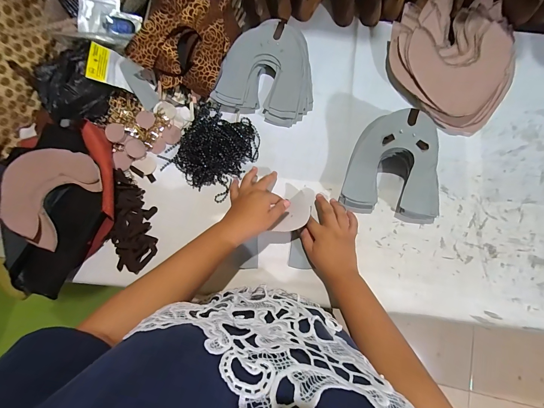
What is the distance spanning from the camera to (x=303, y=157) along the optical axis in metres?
0.513

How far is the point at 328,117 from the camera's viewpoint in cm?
52.8

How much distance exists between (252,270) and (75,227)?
31.8 centimetres

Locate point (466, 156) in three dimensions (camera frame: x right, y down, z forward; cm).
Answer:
(36.4, -8.9, 50.2)

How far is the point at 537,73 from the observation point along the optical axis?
1.720 ft

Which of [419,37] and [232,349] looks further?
[419,37]

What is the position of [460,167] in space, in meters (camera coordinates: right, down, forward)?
(0.352, -0.068, 0.499)

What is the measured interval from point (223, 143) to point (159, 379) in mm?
397

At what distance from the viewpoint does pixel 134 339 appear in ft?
0.629

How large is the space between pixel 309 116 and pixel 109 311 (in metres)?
0.452

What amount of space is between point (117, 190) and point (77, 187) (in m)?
0.076

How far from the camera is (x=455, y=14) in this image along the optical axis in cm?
51.9

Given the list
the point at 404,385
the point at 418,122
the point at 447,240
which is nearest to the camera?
the point at 404,385

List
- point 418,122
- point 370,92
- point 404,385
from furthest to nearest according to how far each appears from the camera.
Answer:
point 370,92 > point 418,122 > point 404,385

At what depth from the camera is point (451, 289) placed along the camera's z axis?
0.454 meters

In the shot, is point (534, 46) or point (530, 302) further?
point (534, 46)

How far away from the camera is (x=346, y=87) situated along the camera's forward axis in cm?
54.1

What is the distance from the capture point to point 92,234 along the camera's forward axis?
1.534ft

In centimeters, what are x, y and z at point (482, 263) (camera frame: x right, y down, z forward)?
(36.4, 10.3, 46.3)

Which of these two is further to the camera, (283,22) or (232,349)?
(283,22)

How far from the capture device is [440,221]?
0.477 meters

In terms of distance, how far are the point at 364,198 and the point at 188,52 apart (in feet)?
1.335

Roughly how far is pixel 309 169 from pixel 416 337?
1093 mm
